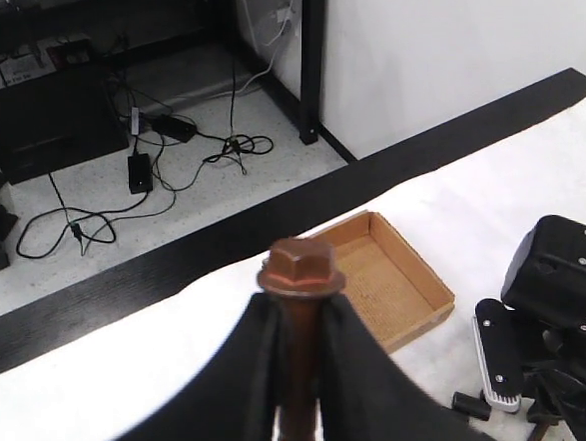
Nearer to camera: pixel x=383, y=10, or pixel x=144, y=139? Pixel x=383, y=10.
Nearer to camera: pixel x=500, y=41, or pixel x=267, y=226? Pixel x=267, y=226.
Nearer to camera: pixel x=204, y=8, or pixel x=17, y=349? Pixel x=17, y=349.
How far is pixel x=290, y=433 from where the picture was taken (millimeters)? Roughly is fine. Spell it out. One hundred sixteen millimetres.
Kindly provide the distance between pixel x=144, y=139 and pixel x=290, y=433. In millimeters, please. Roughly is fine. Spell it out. One thousand eight hundred thirty-five millimetres.
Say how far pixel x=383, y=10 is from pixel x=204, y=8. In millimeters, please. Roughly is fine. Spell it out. One thousand one hundred eighty-nine millimetres.
